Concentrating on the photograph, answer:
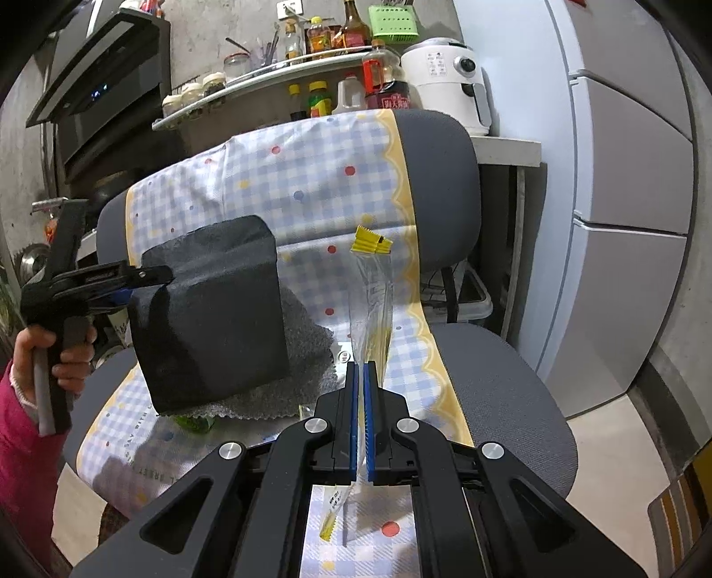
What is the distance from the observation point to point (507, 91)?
1.444ft

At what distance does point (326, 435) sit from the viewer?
0.07m

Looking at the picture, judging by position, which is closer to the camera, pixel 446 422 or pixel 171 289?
pixel 171 289

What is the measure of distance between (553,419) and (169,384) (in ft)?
1.31

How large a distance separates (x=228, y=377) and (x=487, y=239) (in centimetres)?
78.2

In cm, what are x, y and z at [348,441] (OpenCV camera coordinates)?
(-0.3, 4.1, 7.4)

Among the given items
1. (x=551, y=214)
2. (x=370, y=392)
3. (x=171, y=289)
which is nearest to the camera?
(x=370, y=392)

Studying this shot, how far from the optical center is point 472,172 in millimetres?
365

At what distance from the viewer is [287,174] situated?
0.38 metres

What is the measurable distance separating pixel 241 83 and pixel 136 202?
1.540 ft

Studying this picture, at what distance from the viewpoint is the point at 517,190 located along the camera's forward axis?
449mm

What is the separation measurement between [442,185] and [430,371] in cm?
27.0

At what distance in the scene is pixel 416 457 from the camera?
0.07 m

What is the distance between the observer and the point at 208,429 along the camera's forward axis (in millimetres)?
267

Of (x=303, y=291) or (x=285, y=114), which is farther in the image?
(x=285, y=114)

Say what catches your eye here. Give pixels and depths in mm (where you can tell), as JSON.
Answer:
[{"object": "chair seat", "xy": [490, 369], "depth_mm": 313}, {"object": "clear wrapper", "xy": [372, 302]}]

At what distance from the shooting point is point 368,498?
0.20 metres

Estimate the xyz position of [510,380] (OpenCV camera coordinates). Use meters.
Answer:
(0.184, 0.095, 0.289)
